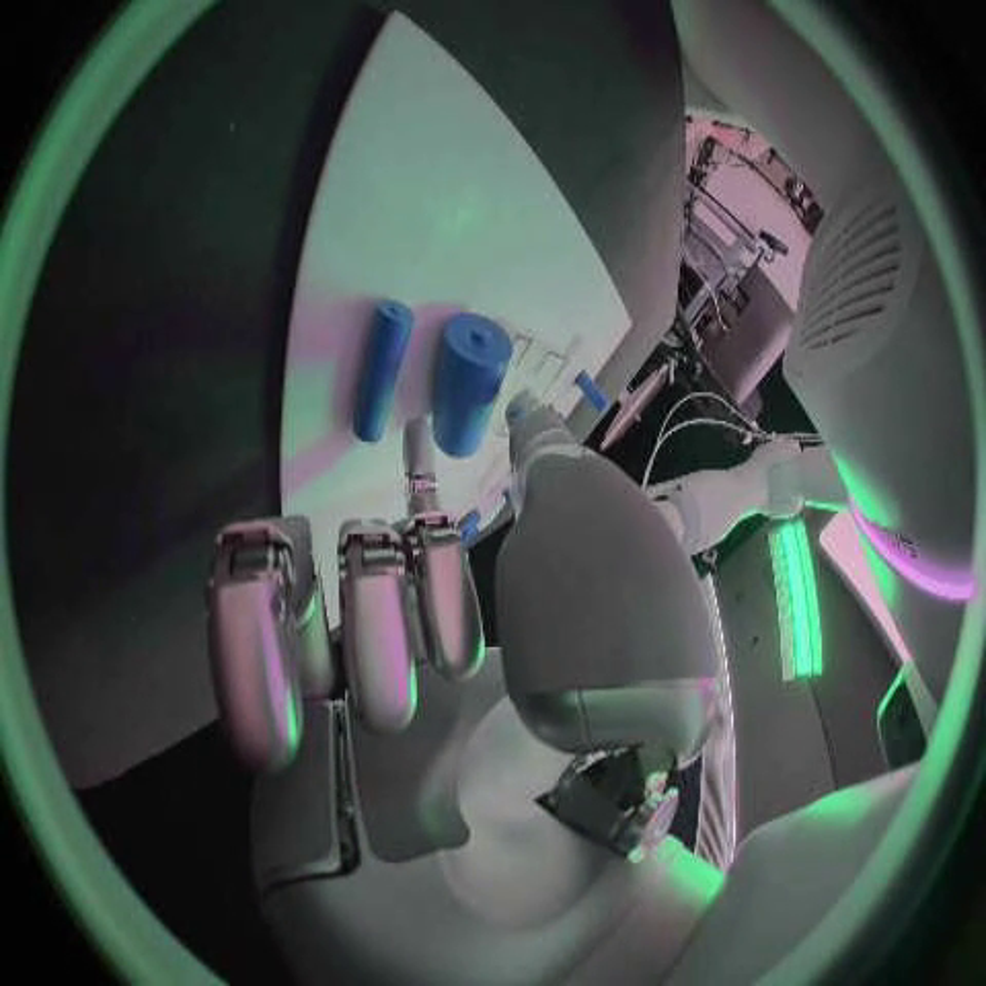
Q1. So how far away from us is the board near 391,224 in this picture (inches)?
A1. Roughly 2.9 in

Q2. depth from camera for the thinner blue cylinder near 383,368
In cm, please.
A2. Roughly 9.7 cm

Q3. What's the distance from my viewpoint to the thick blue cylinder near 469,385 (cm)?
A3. Roughly 12.2 cm

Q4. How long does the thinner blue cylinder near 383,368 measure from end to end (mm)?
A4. Roughly 50 mm

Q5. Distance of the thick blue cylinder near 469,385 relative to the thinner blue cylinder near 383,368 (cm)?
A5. Roughly 4.0 cm

